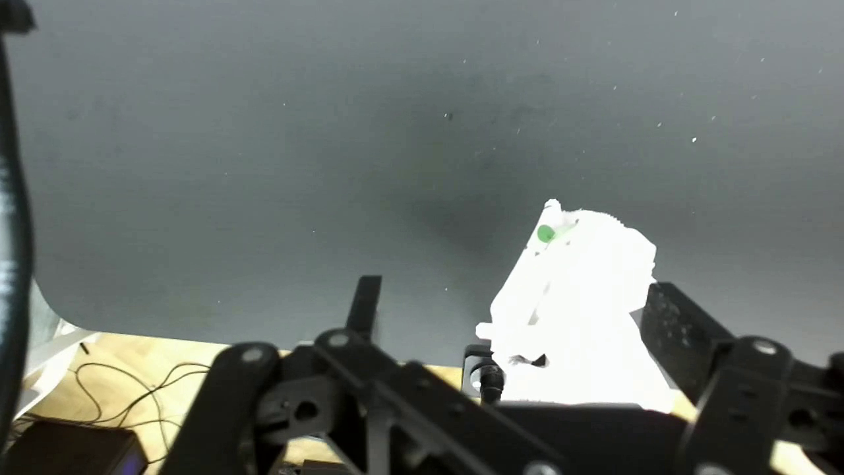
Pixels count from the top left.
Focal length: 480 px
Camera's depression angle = 57°
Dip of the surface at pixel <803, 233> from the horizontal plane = 0°
